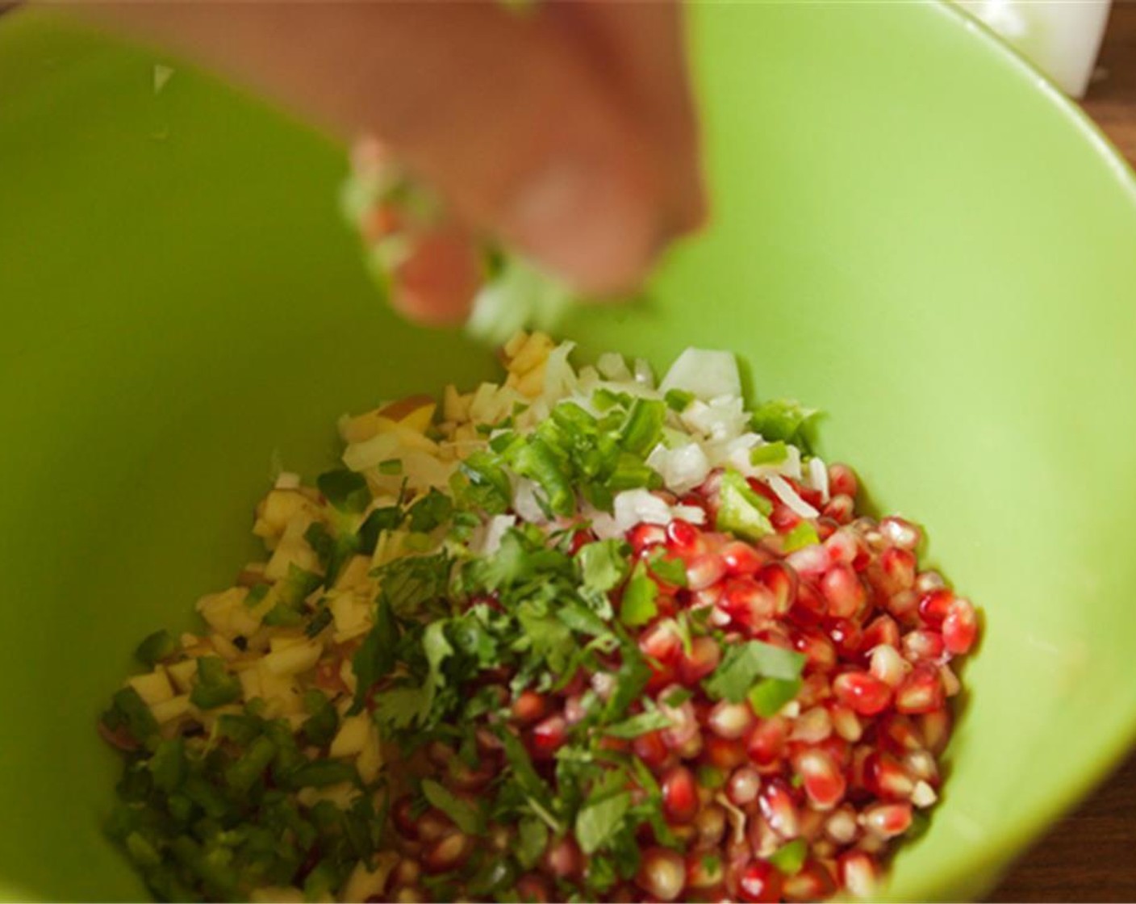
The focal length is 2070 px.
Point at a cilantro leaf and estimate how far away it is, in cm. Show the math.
Position in the image: (751, 669)
Edges: (702, 686), (799, 653)
Size in pixels = sqrt((799 - 702)**2 + (686 - 653)**2) = 102 px
Actual size ~ 1.6 cm
Distance from the camera = focal length * actual size / size in pixels = 2070 * 1.6 / 102 = 32.5 cm
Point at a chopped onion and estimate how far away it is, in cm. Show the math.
Position in the image: (704, 374)
Edges: (667, 372), (741, 378)
Size in pixels = sqrt((741 - 667)**2 + (378 - 372)**2) = 74 px
Actual size ~ 1.3 cm
Distance from the camera = focal length * actual size / size in pixels = 2070 * 1.3 / 74 = 36.4 cm
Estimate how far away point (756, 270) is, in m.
0.37
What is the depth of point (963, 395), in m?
0.34
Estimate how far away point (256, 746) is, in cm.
32.6
